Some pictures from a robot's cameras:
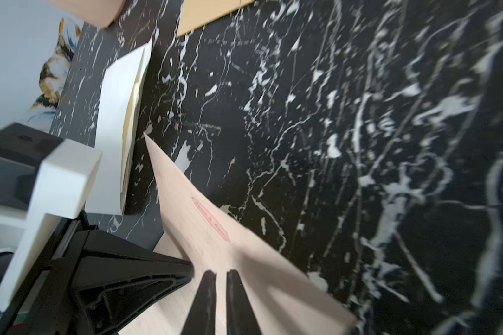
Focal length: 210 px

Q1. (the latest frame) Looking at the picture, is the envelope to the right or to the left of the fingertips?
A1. Left

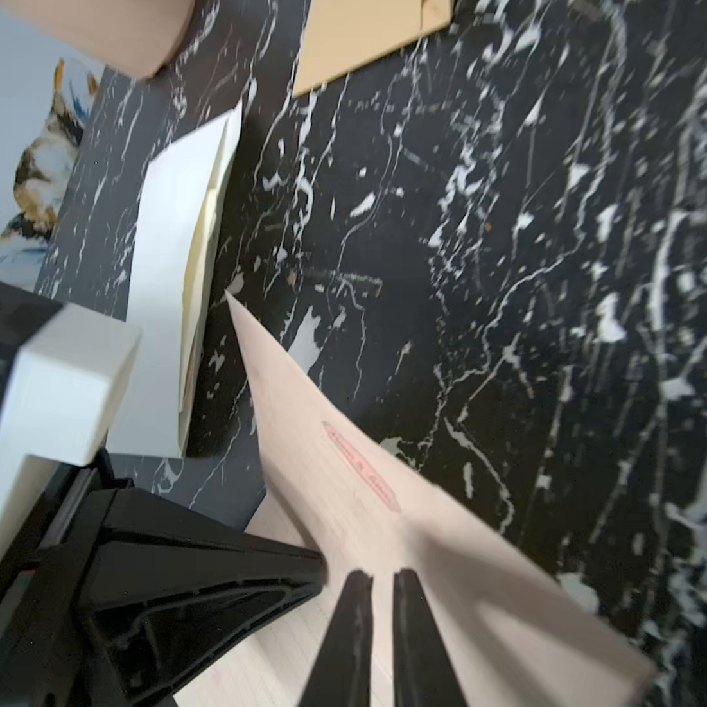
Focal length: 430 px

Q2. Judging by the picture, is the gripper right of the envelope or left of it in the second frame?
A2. Right

